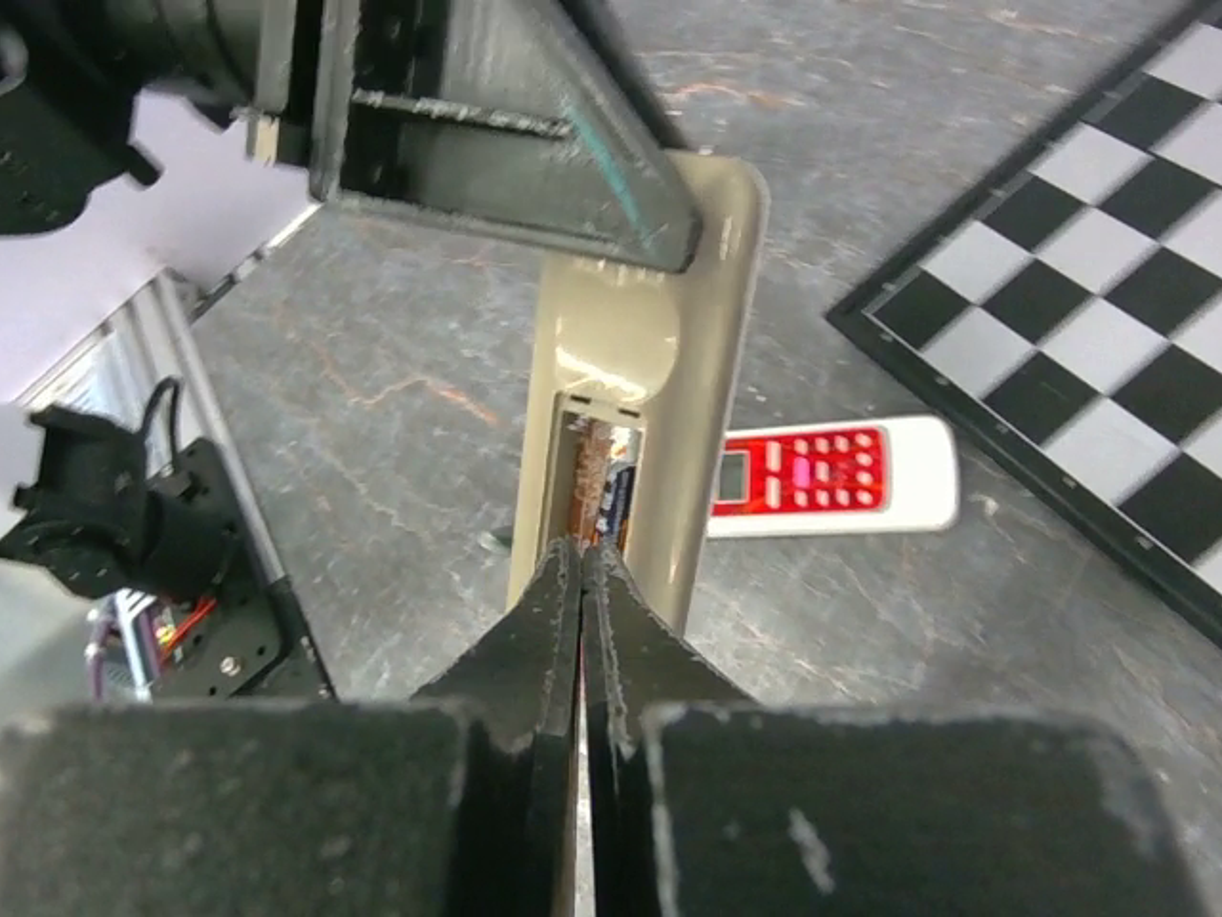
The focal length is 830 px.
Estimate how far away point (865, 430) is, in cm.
39.0
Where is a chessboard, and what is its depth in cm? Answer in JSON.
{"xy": [1138, 314], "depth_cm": 35.7}
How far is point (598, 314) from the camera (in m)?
0.180
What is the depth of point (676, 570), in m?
0.193
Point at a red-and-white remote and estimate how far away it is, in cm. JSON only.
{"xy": [829, 478], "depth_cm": 38.8}
